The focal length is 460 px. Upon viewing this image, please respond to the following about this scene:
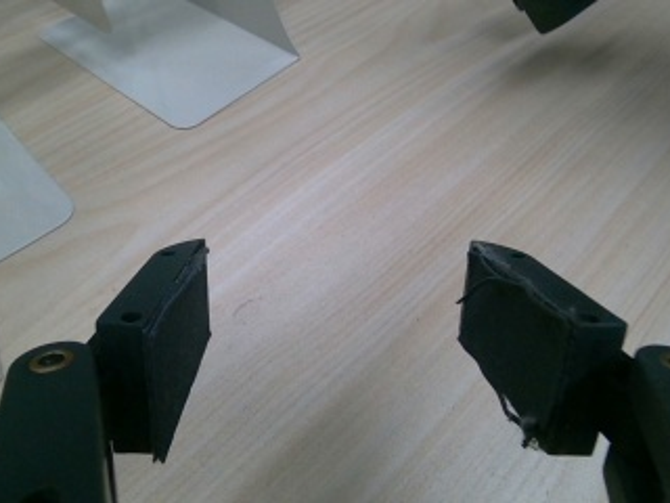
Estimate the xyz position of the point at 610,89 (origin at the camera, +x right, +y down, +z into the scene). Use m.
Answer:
(0.147, -0.087, 0.255)

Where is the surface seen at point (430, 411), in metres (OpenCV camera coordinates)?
(0.030, 0.050, 0.145)

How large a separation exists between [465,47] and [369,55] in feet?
0.192

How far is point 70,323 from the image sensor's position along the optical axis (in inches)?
5.98

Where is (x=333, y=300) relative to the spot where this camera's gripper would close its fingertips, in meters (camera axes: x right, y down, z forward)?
(-0.001, 0.010, 0.052)

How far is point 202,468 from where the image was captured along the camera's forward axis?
0.130m

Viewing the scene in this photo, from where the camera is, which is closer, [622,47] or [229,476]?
[229,476]

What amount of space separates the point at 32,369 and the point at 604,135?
25.4cm

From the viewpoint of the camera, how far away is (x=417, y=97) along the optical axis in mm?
240

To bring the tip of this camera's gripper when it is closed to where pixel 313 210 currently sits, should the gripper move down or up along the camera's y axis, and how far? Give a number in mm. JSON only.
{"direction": "up", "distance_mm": 25}

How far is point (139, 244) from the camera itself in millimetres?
173

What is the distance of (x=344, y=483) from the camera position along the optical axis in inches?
5.17

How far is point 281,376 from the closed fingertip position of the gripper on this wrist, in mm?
51

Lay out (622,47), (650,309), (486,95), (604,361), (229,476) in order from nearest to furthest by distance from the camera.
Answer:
1. (604,361)
2. (229,476)
3. (650,309)
4. (486,95)
5. (622,47)

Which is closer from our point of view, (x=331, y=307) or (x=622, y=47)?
(x=331, y=307)

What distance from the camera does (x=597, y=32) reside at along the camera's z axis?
288 millimetres

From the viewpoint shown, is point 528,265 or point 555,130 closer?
point 528,265

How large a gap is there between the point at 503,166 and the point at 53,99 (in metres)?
0.224

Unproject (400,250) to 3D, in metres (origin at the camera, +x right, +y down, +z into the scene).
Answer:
(0.025, 0.000, 0.181)

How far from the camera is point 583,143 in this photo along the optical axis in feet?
0.743

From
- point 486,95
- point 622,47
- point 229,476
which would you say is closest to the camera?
point 229,476

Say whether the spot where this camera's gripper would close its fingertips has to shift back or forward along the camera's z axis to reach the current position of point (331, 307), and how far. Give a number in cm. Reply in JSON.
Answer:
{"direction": "forward", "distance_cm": 5.0}

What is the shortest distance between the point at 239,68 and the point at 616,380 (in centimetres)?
22.9

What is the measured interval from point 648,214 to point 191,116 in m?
0.210

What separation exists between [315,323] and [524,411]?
8.8 cm

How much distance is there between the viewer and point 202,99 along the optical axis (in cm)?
22.6

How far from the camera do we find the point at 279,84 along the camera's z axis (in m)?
0.238
